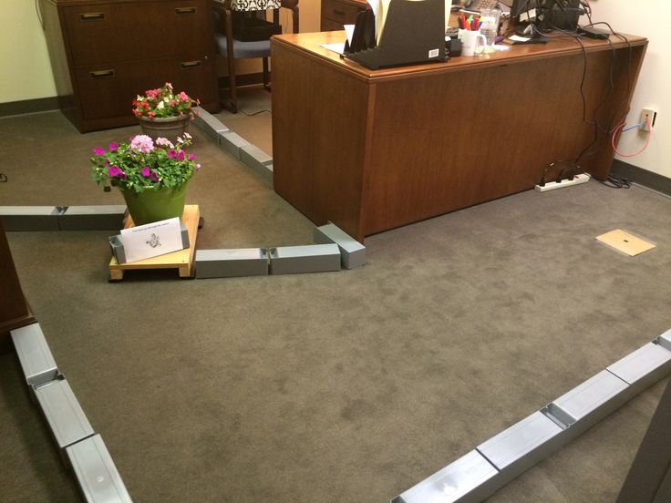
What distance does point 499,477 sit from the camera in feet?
4.56

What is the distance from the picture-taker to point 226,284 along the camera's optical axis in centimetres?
216

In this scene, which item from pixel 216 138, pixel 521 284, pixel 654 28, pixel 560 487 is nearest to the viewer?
pixel 560 487

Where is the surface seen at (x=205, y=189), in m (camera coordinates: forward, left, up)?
(2.90, 0.68, 0.33)

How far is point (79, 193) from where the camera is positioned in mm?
2816

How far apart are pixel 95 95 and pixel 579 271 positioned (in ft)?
9.76

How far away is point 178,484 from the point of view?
4.62 ft

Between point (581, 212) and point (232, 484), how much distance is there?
2.22m

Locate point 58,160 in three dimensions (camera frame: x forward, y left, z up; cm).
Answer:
(316, 158, 52)

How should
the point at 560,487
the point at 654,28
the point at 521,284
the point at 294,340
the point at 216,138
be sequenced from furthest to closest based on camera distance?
the point at 216,138
the point at 654,28
the point at 521,284
the point at 294,340
the point at 560,487

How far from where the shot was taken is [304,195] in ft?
8.70

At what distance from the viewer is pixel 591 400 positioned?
1.59 m

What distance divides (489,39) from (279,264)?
54.1 inches

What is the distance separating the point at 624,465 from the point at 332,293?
43.3 inches

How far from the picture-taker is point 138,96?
10.7 ft

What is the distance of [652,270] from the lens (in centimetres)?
236

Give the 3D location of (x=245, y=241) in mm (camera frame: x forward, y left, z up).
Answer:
(2438, 396, 42)

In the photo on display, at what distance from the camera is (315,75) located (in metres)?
2.30

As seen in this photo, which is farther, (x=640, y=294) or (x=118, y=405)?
(x=640, y=294)

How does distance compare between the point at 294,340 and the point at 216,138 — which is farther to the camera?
the point at 216,138

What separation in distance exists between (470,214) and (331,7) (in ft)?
6.19

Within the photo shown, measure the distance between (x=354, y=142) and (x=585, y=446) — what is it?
4.39ft

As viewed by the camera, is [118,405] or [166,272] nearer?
[118,405]
